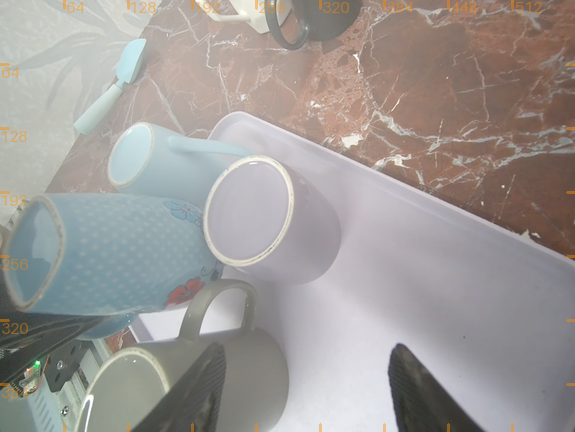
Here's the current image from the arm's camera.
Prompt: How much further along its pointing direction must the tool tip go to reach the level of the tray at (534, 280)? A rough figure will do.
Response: 7 cm

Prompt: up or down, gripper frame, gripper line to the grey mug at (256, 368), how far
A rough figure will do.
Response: down: 9 cm

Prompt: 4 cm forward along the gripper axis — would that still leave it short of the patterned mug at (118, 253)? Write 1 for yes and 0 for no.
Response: 1

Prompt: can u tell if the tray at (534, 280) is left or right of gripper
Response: right

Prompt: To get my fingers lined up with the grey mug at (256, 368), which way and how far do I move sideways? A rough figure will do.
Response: left: 3 cm

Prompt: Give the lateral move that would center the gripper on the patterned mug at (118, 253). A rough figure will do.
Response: left: 10 cm

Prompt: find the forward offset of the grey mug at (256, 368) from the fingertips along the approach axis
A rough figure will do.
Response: 5 cm

